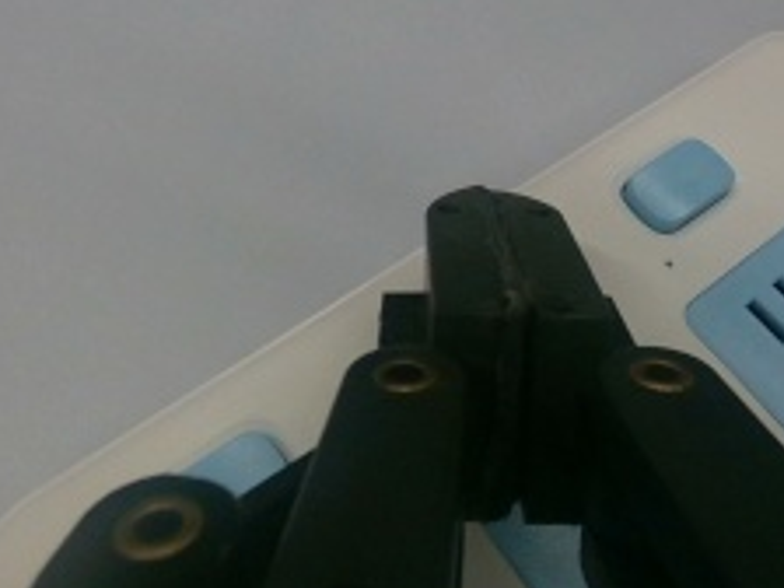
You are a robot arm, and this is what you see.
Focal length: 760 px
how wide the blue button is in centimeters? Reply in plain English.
Measured across, the blue button comes to 1.1 cm.
